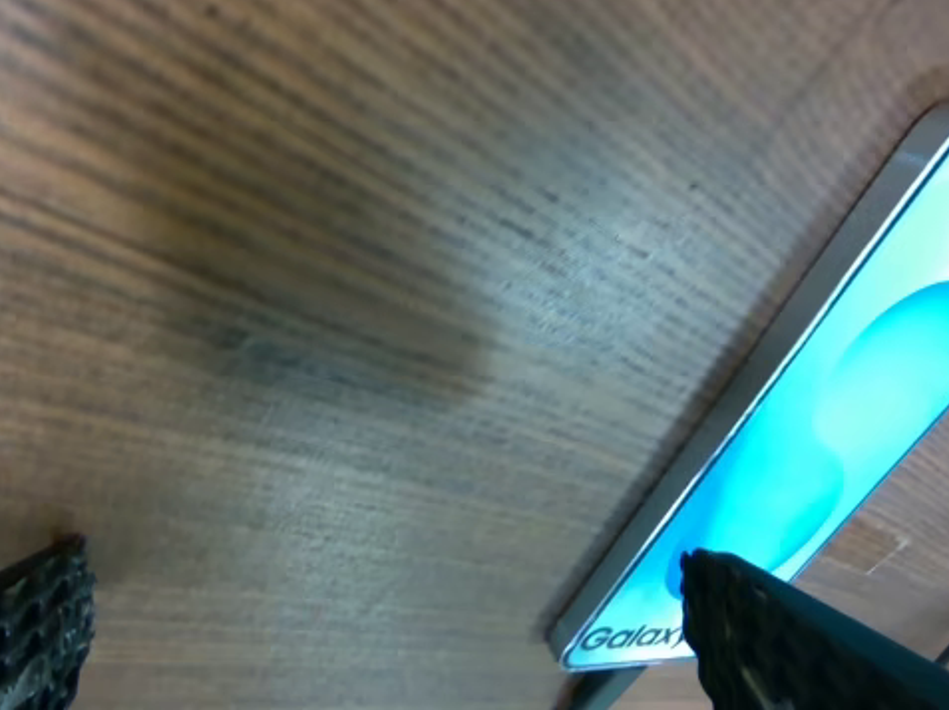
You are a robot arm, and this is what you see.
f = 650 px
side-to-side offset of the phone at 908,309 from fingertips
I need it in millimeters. Approximately 102 millimeters right.
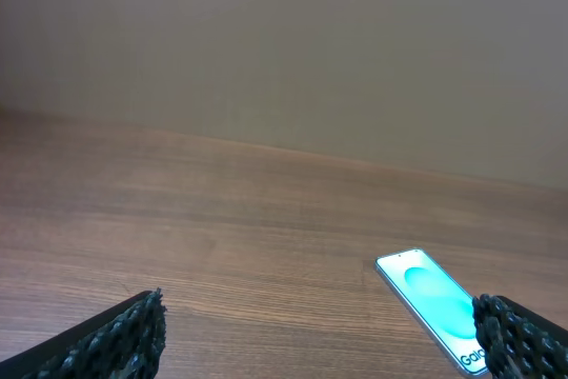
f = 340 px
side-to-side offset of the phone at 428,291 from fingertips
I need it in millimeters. Approximately 104 millimeters right.
